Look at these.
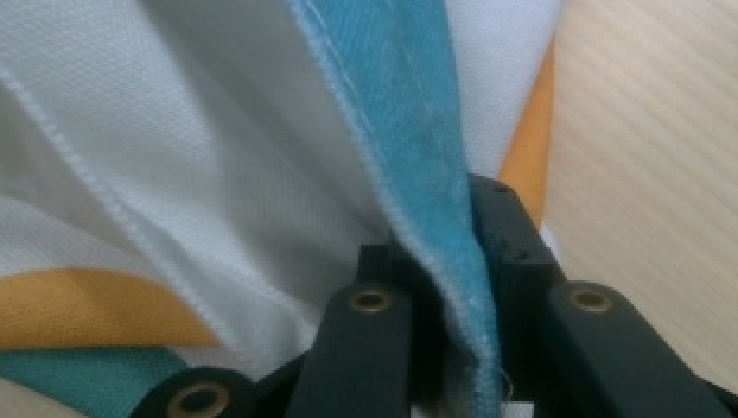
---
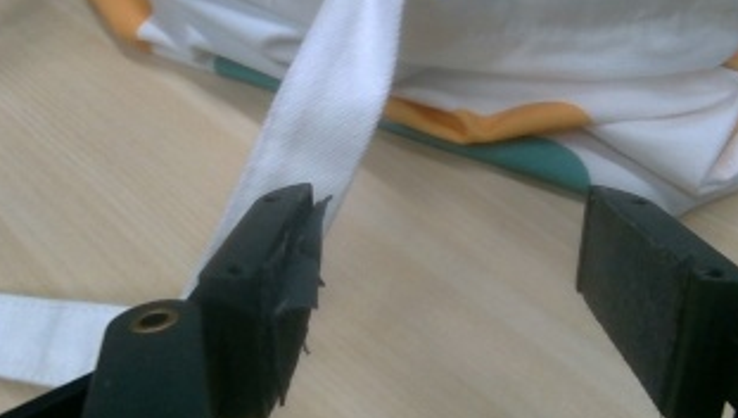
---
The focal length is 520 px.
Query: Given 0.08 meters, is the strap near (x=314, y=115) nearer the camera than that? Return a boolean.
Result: false
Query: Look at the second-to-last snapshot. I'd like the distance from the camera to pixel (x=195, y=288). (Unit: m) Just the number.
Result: 0.091
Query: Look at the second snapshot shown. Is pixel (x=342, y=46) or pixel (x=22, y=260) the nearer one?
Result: pixel (x=342, y=46)
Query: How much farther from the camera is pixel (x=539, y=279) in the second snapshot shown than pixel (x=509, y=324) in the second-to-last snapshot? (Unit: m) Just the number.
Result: 0.090
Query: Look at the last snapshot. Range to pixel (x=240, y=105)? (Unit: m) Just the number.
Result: 0.217
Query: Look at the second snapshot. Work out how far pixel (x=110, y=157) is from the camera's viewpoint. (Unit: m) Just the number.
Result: 0.211
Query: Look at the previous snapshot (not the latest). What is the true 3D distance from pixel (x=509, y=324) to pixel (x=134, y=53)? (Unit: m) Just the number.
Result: 0.080
